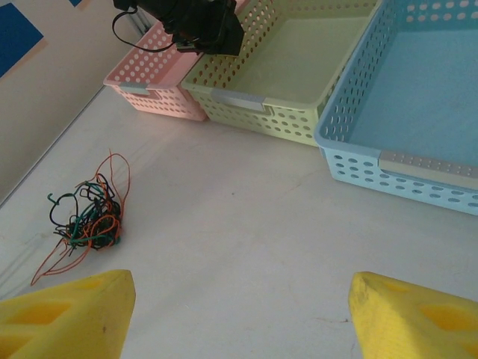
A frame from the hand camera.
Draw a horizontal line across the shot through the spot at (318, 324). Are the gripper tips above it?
yes

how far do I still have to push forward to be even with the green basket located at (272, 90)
16.1 inches

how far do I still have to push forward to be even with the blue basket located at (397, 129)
10.5 inches

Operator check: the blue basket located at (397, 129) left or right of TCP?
right

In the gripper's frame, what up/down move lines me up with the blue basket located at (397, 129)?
1.1 inches down

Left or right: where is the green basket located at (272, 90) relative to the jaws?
right

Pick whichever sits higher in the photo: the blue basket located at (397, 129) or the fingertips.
the blue basket located at (397, 129)

